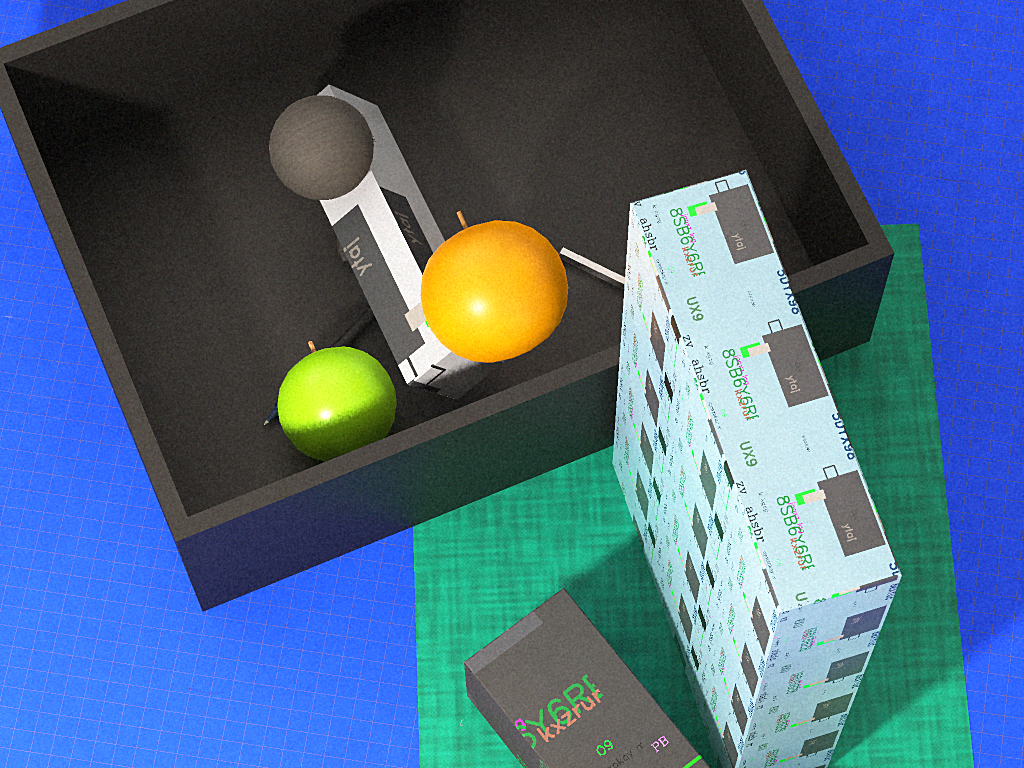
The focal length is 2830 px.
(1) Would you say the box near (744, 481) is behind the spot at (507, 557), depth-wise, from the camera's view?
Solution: no
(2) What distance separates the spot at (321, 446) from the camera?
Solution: approx. 1.52 m
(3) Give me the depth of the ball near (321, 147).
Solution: approx. 1.51 m
